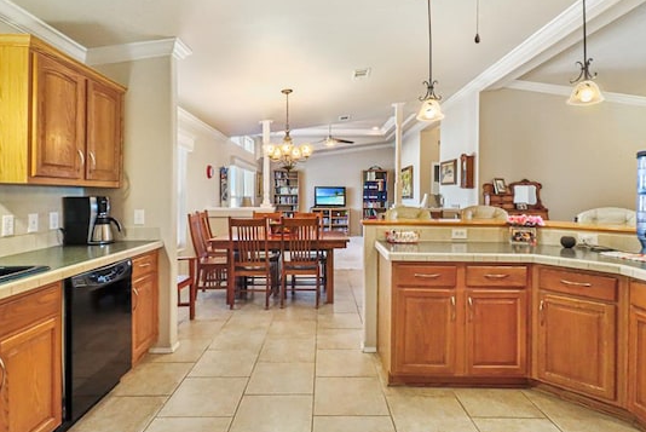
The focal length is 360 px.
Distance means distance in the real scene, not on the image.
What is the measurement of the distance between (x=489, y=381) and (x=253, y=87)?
376cm

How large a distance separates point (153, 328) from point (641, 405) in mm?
3189

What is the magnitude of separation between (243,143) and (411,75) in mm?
5643

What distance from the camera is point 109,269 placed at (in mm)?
2274

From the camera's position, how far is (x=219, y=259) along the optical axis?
4478 millimetres

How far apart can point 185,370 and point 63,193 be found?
1.64 m

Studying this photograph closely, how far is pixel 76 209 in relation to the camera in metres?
2.71

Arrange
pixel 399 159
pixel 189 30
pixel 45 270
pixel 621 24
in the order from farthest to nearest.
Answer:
1. pixel 399 159
2. pixel 621 24
3. pixel 189 30
4. pixel 45 270

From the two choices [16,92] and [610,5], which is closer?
[16,92]

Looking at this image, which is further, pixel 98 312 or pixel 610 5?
pixel 610 5

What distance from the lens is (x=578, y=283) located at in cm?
214

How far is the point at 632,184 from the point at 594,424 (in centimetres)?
476

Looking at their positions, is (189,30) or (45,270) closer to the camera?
(45,270)

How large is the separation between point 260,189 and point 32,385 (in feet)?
30.9

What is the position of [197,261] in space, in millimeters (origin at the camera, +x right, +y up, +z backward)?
(-1471, -535, -4305)

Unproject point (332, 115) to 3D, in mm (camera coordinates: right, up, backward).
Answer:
(165, 1798, -6410)

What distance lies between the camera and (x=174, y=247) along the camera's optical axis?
9.97ft

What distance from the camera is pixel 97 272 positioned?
2.16m

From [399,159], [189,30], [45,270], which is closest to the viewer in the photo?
[45,270]

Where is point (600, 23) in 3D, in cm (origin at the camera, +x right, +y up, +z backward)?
(247, 171, -313)

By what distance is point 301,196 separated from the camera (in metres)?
11.4

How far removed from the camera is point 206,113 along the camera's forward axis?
5.33m

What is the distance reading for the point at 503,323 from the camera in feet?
7.74
